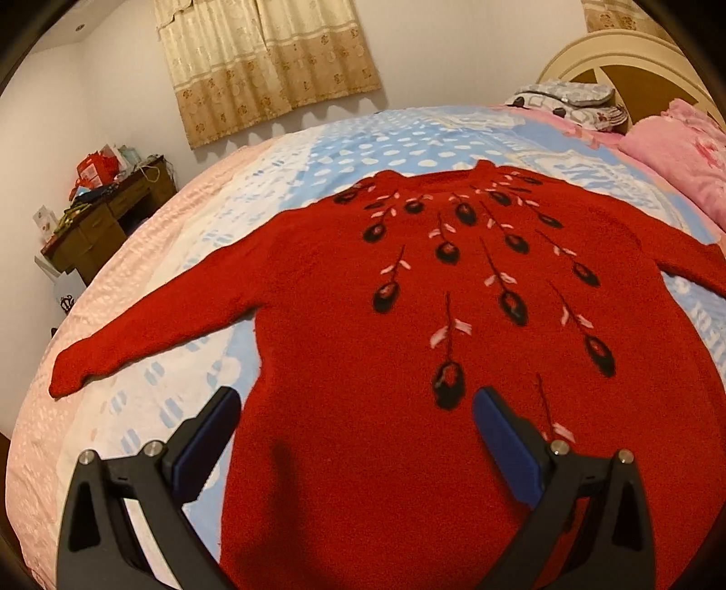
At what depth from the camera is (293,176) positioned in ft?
1.529

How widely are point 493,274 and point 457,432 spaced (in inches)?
4.67

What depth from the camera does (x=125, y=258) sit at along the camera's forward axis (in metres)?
0.404

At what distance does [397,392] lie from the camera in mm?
141

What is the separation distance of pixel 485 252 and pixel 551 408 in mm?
133

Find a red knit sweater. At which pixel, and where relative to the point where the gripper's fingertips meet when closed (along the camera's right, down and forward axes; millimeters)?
(408, 326), offset (34, -24, 39)

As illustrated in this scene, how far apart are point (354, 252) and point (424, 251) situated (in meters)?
0.060

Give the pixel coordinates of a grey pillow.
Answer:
[567, 90]

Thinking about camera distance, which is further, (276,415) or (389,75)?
(389,75)

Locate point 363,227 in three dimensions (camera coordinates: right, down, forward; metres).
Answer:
(0.008, -0.081, 0.265)

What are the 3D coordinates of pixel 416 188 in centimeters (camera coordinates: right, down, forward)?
(7.5, -14.6, 30.5)

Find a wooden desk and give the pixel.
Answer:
[99,217]

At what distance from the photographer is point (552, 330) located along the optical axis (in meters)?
0.138

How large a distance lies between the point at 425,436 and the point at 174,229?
0.540 metres

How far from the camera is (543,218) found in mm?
214

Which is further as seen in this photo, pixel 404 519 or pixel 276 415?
pixel 276 415

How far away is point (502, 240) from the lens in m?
0.206

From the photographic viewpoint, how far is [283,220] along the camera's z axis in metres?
0.314

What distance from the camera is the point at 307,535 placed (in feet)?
0.310

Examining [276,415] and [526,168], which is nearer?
[276,415]
